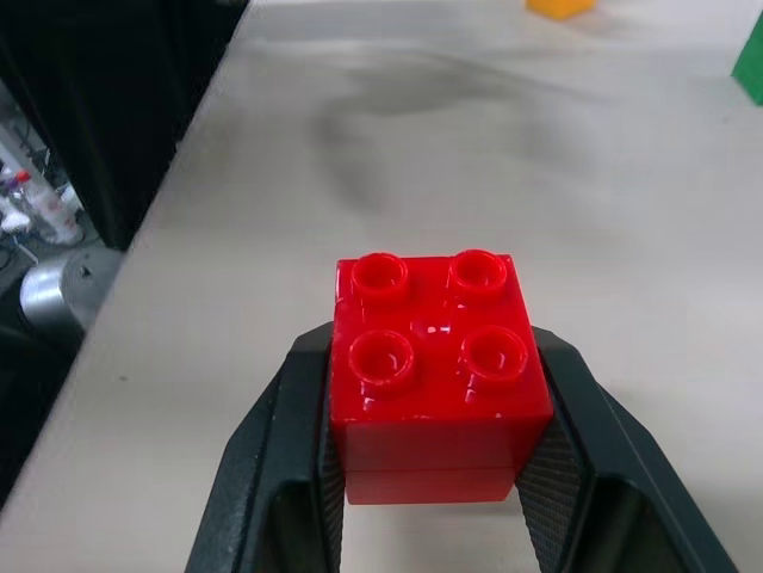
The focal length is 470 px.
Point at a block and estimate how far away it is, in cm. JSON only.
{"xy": [438, 384], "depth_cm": 6.7}
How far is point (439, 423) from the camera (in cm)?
6.5
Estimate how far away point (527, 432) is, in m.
0.07
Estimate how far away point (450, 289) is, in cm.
7.8
